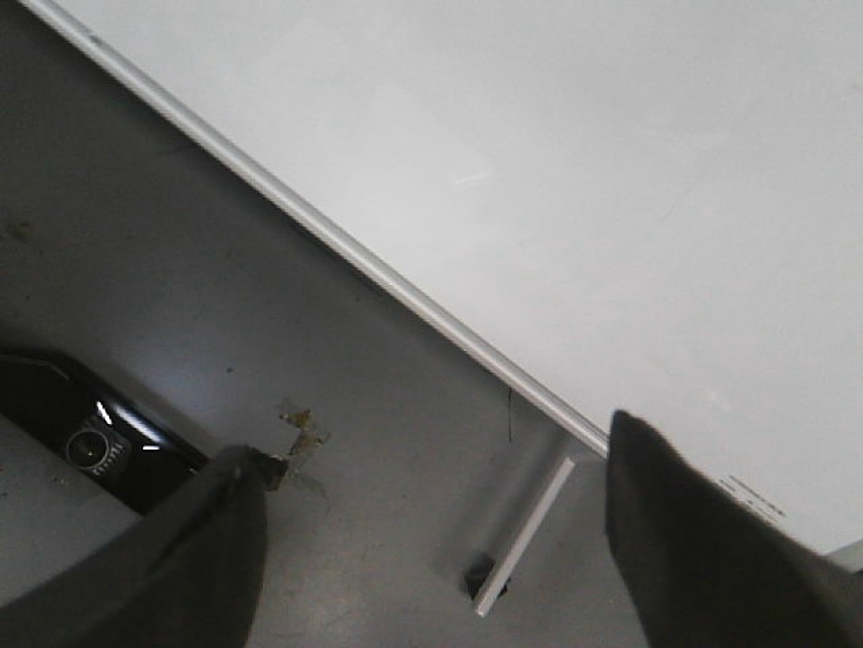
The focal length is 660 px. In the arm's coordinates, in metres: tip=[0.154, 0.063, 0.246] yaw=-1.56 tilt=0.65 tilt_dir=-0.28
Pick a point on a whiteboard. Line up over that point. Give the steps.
Whiteboard: pixel (610, 192)
Where the gripper would land: (308, 491)
Offset right in the image ≈ 0.134 m
Offset up in the image ≈ 0.151 m
Image right, in the arm's axes = (cos(yaw), sin(yaw)) = (cos(-1.56), sin(-1.56)) = (0.011, -1.000)
Image up, in the arm's axes = (-sin(yaw), cos(yaw)) = (1.000, 0.011)
Move = offset right · image right + offset up · image up = 0.134 · (0.011, -1.000) + 0.151 · (1.000, 0.011) = (0.152, -0.132) m
New position = tip + move = (0.154, 0.063) + (0.152, -0.132) = (0.306, -0.069) m
Length of the move = √(0.152² + (-0.132)²) = 0.201 m
Lined up before moving (within 0.02 m)? 0.201 ≥ 0.02, so no
